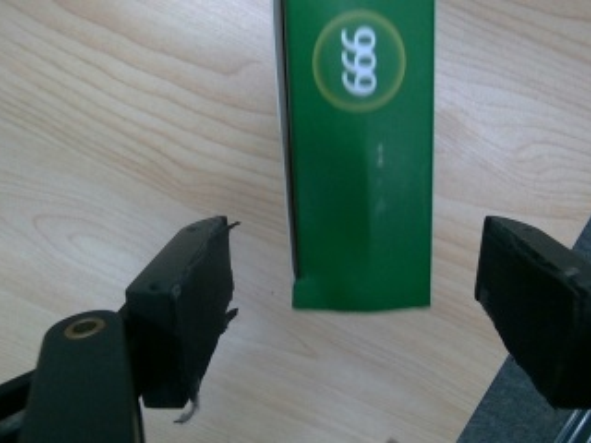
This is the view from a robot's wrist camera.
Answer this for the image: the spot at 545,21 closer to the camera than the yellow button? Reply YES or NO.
no yellow button visible

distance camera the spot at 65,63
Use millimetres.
215 millimeters

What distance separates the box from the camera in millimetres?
71 millimeters

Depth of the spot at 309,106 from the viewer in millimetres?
71 millimeters

